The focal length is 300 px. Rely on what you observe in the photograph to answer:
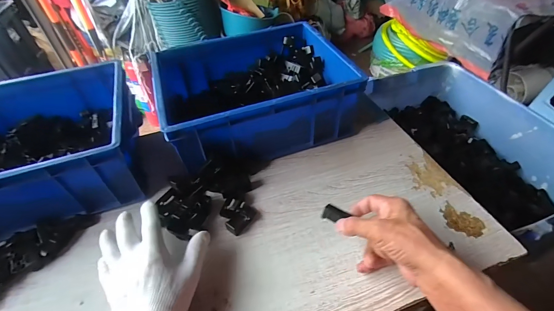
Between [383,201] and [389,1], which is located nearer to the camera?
[383,201]

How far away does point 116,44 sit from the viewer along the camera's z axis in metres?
1.608

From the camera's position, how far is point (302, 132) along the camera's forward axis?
531 millimetres

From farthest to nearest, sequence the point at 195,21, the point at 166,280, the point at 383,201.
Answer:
the point at 195,21 > the point at 383,201 > the point at 166,280

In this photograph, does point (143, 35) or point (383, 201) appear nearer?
point (383, 201)

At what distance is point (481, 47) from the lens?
111.7 centimetres

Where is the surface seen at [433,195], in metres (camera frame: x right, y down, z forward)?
(0.250, 0.063, 0.471)

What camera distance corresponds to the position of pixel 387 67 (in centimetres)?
196.8

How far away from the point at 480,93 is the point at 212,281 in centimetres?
80.7

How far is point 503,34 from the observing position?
1.029m

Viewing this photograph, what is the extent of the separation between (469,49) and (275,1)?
116.0 cm

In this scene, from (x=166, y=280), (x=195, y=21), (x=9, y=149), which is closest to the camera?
(x=166, y=280)

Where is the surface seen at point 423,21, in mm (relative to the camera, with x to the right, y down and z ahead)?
(694, -635, 1401)

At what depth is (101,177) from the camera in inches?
16.94

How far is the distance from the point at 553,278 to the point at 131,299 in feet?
4.913

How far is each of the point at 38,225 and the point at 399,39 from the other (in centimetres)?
199.2

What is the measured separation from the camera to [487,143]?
802mm

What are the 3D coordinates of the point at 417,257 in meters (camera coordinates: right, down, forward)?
(0.149, 0.108, 0.312)

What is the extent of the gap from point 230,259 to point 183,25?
1.326m

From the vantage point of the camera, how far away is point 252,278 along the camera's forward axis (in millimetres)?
400

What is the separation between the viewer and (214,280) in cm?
40.6

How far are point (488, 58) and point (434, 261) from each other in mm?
1129

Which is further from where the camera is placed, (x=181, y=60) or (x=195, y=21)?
(x=195, y=21)
